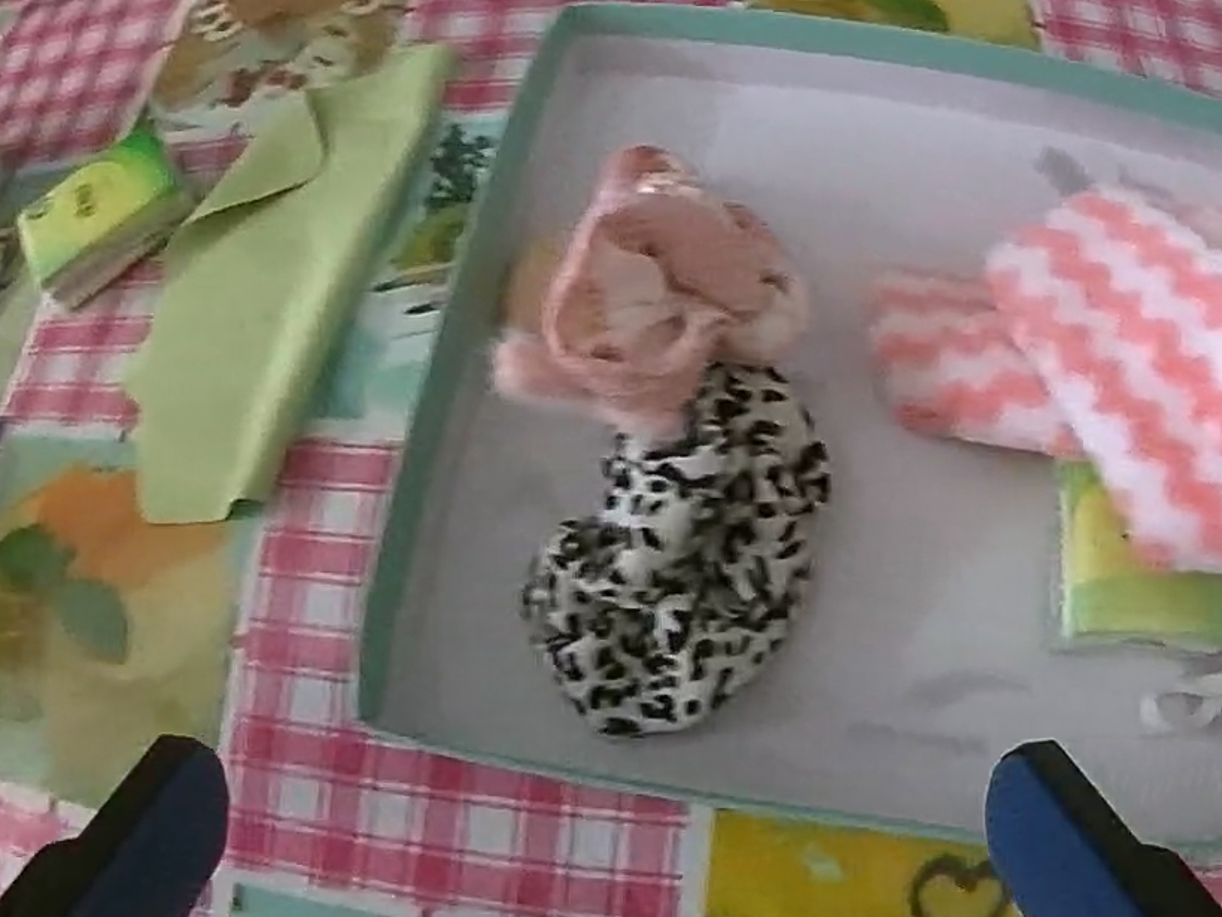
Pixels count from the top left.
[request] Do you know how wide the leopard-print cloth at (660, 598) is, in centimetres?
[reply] 5 centimetres
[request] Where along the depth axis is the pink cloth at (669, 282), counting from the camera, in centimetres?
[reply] 20 centimetres
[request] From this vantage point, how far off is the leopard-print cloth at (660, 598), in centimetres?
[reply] 20 centimetres
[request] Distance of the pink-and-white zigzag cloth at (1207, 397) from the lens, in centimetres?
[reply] 16 centimetres
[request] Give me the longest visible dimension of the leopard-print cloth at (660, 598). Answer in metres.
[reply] 0.09 metres
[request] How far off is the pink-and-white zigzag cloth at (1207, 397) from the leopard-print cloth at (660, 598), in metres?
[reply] 0.13 metres
